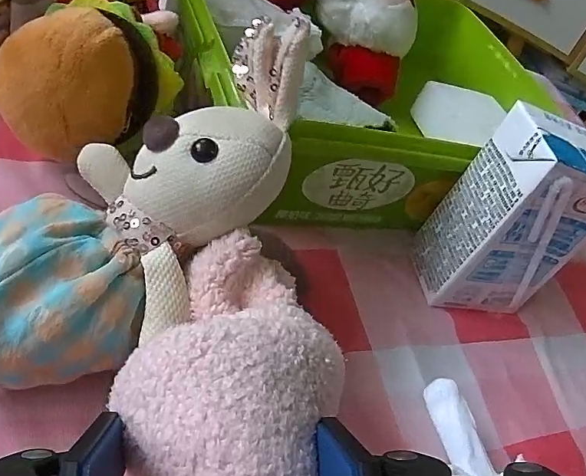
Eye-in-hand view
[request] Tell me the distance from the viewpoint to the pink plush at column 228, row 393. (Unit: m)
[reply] approx. 0.13 m
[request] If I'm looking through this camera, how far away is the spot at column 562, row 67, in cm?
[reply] approx. 113 cm
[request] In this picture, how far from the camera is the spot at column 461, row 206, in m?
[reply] approx. 0.27 m
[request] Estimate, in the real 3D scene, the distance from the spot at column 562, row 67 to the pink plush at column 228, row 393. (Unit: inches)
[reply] approx. 49 in
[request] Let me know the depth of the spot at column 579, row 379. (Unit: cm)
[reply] approx. 29 cm
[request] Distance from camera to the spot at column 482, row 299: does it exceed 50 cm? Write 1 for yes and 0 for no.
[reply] 0
